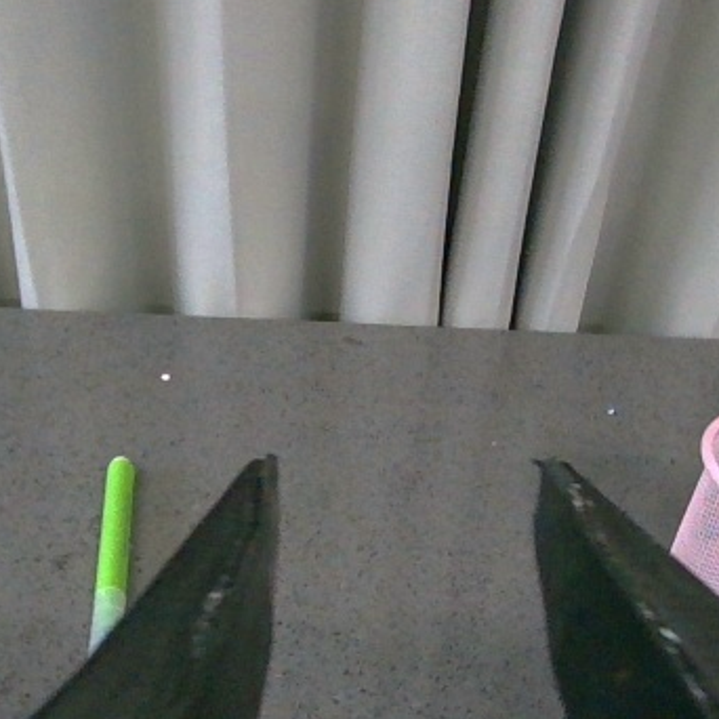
### Give the lateral move that would center the gripper on the green marker. Report lengths in millimeters.
left 119 mm

### Looking down the gripper's axis, how far ahead of the tips is the green marker? Report lengths in millimeters.
roughly 253 mm

### quick one: wrist camera frame, up or down for the fingers to point at the green marker
down

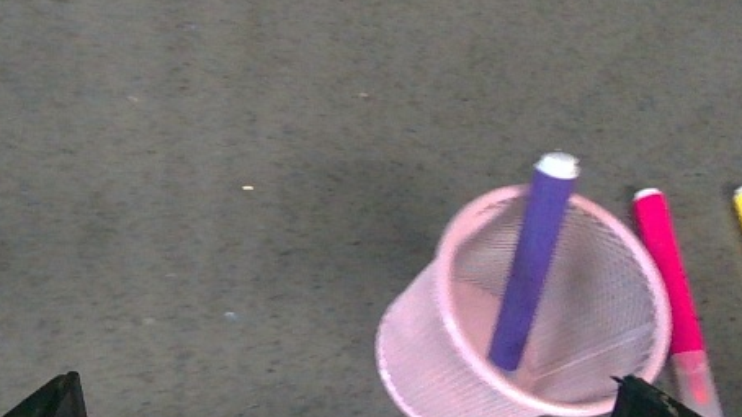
### Give the lateral move that would center the gripper on the purple pen at (556,169). Report lengths in millimeters.
right 88 mm

### Looking down the gripper's axis, how far ahead of the tips is the purple pen at (556,169)? Report lengths in millimeters.
roughly 137 mm

